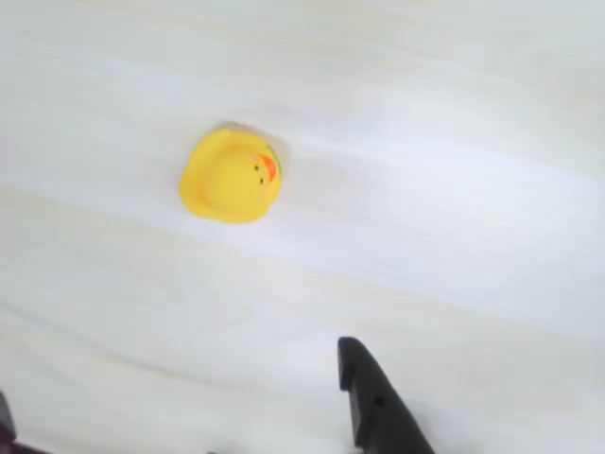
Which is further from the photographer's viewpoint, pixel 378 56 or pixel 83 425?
pixel 83 425

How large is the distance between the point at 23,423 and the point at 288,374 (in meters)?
0.219

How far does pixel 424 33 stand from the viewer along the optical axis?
18.6cm

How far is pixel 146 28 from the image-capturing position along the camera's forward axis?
0.203 meters

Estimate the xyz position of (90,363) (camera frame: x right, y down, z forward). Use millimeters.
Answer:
(-138, 86, 245)

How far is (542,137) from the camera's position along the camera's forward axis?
18.6 centimetres

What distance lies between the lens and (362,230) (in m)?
0.207

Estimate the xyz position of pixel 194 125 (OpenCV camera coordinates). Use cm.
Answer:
(-5.2, -7.8, 20.9)

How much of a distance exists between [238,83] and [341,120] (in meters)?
0.067

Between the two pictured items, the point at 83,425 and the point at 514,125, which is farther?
the point at 83,425

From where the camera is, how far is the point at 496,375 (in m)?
0.208

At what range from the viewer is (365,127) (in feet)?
0.648

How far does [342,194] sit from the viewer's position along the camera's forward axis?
0.205m

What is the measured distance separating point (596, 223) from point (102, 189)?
1.007 feet

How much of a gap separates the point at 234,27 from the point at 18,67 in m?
0.147

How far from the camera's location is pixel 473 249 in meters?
0.200

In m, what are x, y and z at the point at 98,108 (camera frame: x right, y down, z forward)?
(-0.115, -0.091, 0.215)

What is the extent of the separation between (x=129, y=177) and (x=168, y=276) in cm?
7.1

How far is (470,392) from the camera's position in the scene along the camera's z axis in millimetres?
212

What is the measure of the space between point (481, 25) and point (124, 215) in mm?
244
